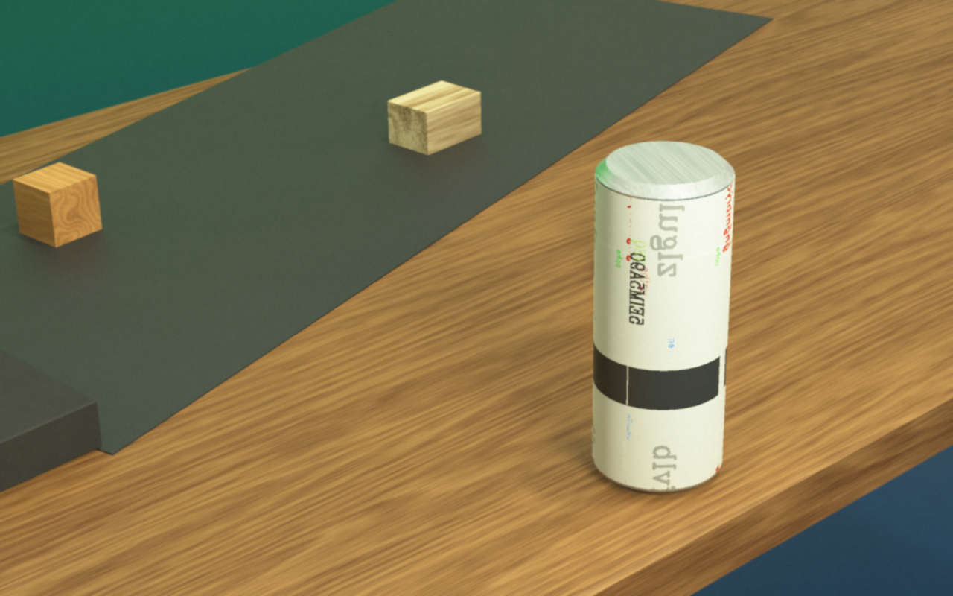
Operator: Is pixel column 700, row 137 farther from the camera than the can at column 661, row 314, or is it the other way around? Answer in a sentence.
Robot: Of pixel column 700, row 137 and the can at column 661, row 314, the more distant from the viewpoint is pixel column 700, row 137.
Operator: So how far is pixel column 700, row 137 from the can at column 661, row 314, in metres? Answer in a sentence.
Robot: The can at column 661, row 314 lies at a distance from pixel column 700, row 137 of about 0.415 meters.
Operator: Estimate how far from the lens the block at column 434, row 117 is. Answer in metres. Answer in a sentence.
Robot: The range from the camera to the block at column 434, row 117 is 1.088 meters.
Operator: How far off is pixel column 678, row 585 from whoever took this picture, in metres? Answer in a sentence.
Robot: Pixel column 678, row 585 appears at a camera distance of 0.732 meters.
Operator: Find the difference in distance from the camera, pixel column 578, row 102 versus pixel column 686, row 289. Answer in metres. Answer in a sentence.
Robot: Relative to pixel column 686, row 289, pixel column 578, row 102 is further back by 0.458 meters.
